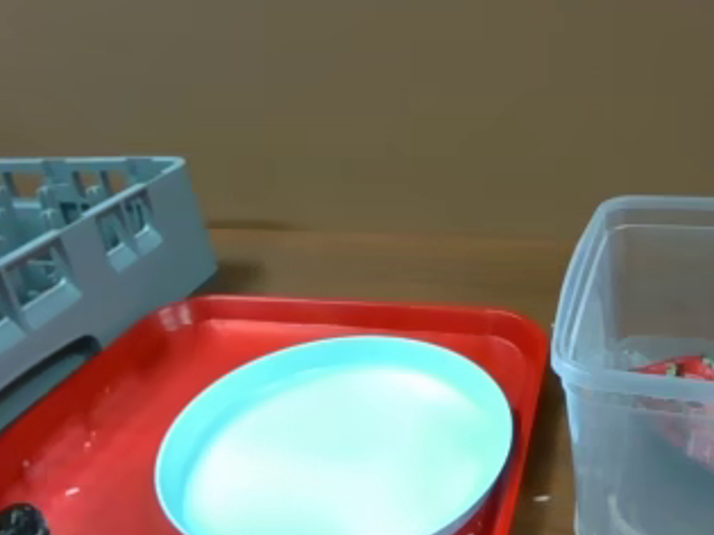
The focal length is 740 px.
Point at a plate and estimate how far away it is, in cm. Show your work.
Pixel: (336, 449)
Edges: (162, 506), (510, 413)
Apparent span = √((510 − 162)² + (506 − 413)²) = 360 px
Physical span ≈ 18.0 cm
Distance from the camera = focal length × physical span ÷ apparent span = 740 × 18.0 ÷ 360 = 37.0 cm
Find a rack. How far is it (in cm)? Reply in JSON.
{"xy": [3, 286], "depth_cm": 44.3}
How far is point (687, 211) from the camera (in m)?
0.398
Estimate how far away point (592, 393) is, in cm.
27.2
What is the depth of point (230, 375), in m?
0.442
